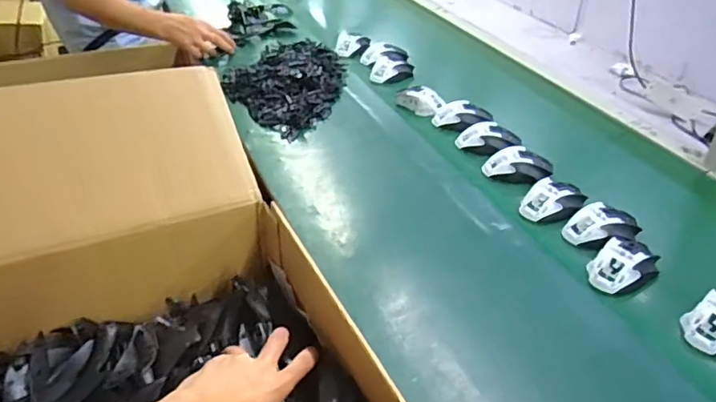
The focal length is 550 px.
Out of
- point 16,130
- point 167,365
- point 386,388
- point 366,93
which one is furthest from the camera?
point 366,93

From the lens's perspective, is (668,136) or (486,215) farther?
(668,136)

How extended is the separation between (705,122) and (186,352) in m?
1.055

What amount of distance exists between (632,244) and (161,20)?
111.1 centimetres

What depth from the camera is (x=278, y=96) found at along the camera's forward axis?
110.4cm

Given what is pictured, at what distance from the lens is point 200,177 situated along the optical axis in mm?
655

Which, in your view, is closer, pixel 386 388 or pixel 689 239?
pixel 386 388

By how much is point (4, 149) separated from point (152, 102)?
15.5 centimetres

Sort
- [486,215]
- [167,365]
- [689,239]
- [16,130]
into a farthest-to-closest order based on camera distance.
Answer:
[689,239] > [486,215] > [16,130] > [167,365]

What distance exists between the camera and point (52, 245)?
0.623 metres

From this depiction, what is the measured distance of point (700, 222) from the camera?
89.2 cm

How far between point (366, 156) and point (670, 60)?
793 millimetres

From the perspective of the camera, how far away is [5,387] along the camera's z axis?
0.540 m

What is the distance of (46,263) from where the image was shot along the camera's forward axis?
2.007 ft

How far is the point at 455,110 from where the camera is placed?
1.034 meters

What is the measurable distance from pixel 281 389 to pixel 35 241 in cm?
32.1

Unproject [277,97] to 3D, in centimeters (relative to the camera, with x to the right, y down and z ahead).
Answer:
(-14.8, -19.5, 110.0)

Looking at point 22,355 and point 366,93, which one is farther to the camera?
point 366,93

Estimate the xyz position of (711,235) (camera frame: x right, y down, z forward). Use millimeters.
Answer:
(611, 58, 872)

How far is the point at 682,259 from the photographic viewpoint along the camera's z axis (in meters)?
0.962

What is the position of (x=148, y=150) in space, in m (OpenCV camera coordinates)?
(-0.228, -0.053, 0.647)

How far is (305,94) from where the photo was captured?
43.44 inches

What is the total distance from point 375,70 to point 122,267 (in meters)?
0.743
